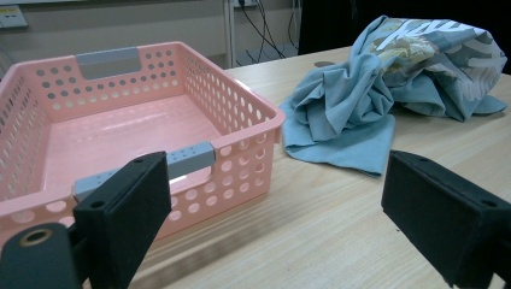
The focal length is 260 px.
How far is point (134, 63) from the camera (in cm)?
38.4
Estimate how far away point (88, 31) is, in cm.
129.4
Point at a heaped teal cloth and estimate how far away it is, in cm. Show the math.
Pixel: (423, 65)
Opposite edges: (285, 146), (491, 36)
Size in the image = sqrt((491 - 285)**2 + (146 - 36)**2) = 234 px
Actual size ~ 26.4 cm
Distance from the camera = focal length * actual size / size in the image = 260 * 26.4 / 234 = 29.3 cm
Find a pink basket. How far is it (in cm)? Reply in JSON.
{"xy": [101, 107], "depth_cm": 38.5}
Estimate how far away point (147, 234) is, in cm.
7.9
